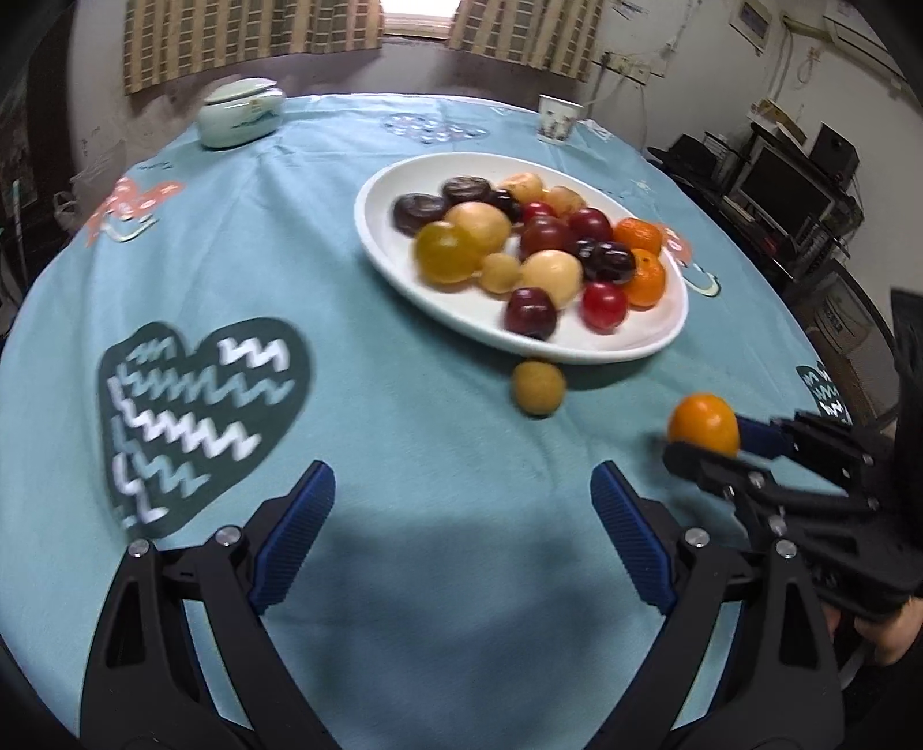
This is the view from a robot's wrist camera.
1. Does the paper cup fail to be farther from the camera than the tan round fruit near <540, 386>?
No.
2. When handing tools across in bottom-to-top image order, which of the tan round fruit near <540, 386> or the paper cup passes over last?
The paper cup.
3. Would the tan round fruit near <540, 386> need a longer hook than the paper cup to pull it in to the camera?
No.
